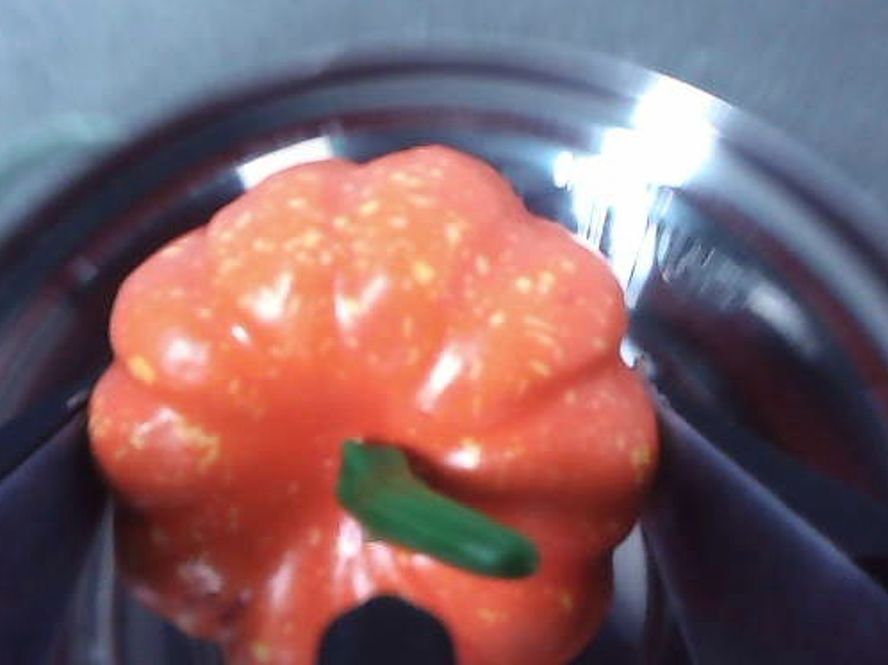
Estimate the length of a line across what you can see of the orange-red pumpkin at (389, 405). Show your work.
Actual span ≈ 7.7 cm
Endpoints: (91, 405), (651, 405)
Span in the image = 651 - 91 = 560 px
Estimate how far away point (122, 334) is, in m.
0.11
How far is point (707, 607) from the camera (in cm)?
11.0
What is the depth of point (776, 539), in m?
0.09
